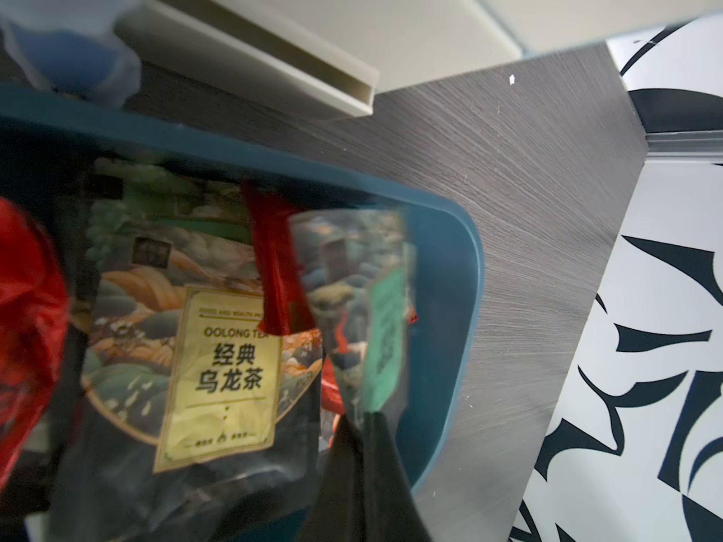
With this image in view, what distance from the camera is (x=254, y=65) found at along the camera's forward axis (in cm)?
8.9

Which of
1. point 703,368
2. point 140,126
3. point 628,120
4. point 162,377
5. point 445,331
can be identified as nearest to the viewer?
point 140,126

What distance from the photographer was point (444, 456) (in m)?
0.33

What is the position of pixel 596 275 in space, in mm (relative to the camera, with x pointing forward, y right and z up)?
(490, 372, -6)

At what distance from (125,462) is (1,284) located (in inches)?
2.04

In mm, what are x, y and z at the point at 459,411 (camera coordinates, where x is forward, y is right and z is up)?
(329, 104, -139)

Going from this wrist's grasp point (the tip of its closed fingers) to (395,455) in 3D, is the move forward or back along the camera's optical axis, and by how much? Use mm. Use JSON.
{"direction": "back", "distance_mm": 26}

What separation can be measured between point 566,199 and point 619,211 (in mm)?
210

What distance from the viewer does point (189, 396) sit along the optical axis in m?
0.09

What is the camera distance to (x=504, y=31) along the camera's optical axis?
0.206 feet

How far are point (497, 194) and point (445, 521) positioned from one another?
0.36m

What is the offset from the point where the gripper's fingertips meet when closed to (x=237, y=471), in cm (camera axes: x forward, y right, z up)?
(0.7, -4.0, -1.6)

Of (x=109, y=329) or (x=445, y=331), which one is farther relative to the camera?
(x=445, y=331)

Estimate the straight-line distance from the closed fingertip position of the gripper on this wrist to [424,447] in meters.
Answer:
0.11

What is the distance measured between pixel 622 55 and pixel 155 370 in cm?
53.9

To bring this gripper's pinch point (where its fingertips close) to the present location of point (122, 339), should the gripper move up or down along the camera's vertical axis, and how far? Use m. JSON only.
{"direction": "up", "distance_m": 0.031}

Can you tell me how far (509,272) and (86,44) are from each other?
0.34 metres

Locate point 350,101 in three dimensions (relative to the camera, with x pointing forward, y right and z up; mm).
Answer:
(105, -4, 56)

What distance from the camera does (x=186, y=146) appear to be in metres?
0.07

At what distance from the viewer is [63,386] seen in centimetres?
7.8

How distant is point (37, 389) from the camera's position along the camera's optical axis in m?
0.07

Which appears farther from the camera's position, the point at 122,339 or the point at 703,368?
the point at 703,368

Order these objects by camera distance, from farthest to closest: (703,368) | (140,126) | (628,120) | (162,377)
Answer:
(703,368) > (628,120) > (162,377) > (140,126)

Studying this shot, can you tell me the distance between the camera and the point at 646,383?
50.4cm

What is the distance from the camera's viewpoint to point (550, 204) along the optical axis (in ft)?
1.10

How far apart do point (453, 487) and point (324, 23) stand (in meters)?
0.43

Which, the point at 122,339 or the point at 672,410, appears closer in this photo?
the point at 122,339
